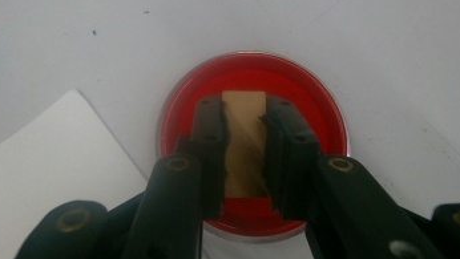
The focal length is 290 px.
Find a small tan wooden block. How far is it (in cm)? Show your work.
Pixel: (245, 102)
Endpoints: (243, 92), (245, 196)
Apparent size = sqrt((245 - 243)^2 + (196 - 92)^2) = 104 px
True size ≈ 3.4 cm
Distance = focal length * true size / apparent size = 290 * 3.4 / 104 = 9.5 cm
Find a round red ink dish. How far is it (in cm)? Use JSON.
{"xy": [241, 71], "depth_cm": 12.8}
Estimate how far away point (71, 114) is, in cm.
13.5
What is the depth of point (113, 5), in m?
0.153
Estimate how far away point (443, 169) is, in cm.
12.9
